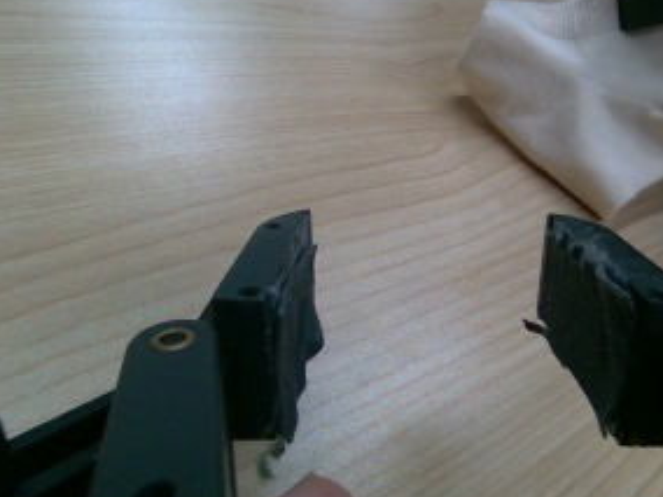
(1) How far is point (x=211, y=220) from me, looking through this camera (centimetres)? A rough figure will do. Format: JSON
Solution: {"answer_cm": 14}
(2) How far is point (x=575, y=414) from me, looking through this camera (centimetres)? A rough figure will do. Format: JSON
Solution: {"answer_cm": 13}
(3) How far is point (x=650, y=59) from me, looking through this camera (centimetres)? A rough figure will do. Format: JSON
Solution: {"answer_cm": 17}
(4) How far is point (x=386, y=136) from me, looking through this camera (centimetres)? A rough figure will do. Format: JSON
Solution: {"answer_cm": 18}
(5) How far is point (x=246, y=302) from me, looking through this camera (centimetres)? A rough figure will do. Format: JSON
Solution: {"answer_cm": 7}
